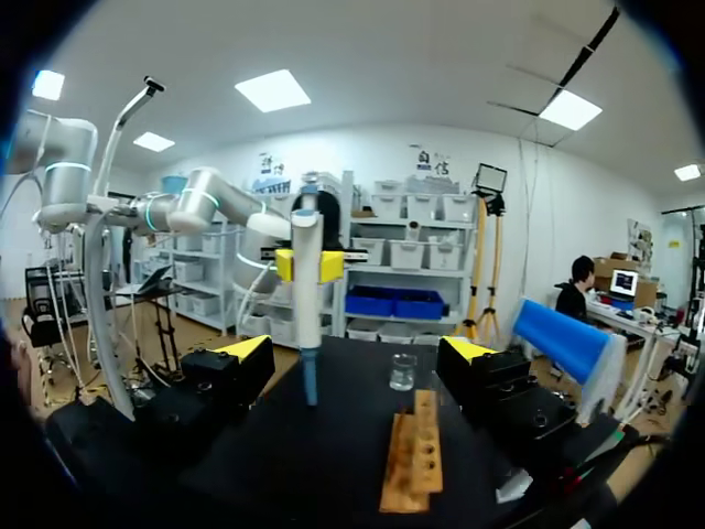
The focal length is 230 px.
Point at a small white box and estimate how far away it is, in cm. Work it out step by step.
Pixel: (386, 204)
Endpoints: (372, 207), (401, 207)
Size in the image = 401 - 372 = 29 px
Real size ~ 25.9 cm
Depth = focal length * real size / size in the image = 230 * 25.9 / 29 = 205.4 cm
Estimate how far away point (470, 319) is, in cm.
175.3
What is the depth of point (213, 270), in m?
2.91
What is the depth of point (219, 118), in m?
2.17
